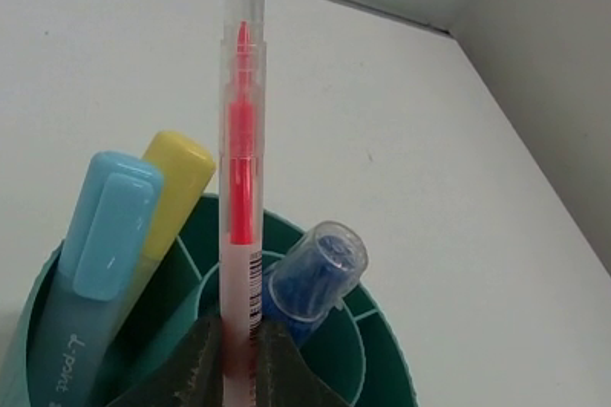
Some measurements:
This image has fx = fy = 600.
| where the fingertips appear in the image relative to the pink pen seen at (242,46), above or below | below |
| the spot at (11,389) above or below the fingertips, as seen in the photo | below |
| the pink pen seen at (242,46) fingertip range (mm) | 68 |
